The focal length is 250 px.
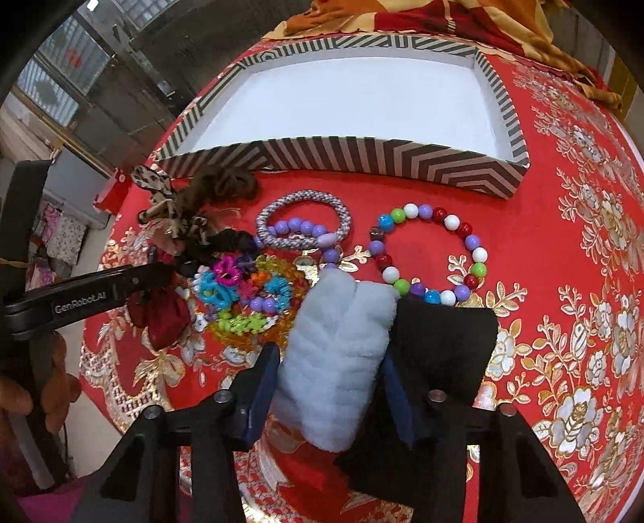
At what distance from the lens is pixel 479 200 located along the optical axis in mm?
138

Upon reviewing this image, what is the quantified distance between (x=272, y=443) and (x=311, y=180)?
183mm

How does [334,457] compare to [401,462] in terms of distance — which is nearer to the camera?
[401,462]

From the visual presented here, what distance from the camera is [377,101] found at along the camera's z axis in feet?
0.59

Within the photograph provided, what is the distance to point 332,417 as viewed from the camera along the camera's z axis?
0.10 m

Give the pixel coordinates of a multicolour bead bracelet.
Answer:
[426,253]

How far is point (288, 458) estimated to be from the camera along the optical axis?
0.12m

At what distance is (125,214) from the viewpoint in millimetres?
232

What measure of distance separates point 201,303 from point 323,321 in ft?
0.36

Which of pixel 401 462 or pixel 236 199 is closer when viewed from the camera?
pixel 401 462

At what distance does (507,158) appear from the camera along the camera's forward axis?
0.412 feet

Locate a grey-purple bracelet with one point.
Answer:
(302,219)

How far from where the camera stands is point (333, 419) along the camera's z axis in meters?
0.10

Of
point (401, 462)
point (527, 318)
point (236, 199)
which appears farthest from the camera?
point (236, 199)

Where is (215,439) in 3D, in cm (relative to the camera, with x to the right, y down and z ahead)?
(-3.0, 4.3, 5.4)

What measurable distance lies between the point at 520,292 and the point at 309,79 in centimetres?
30.4

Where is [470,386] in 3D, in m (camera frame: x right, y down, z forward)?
(0.062, 0.043, 0.087)

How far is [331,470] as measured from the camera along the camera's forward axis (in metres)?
0.12

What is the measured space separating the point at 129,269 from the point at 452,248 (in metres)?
0.21
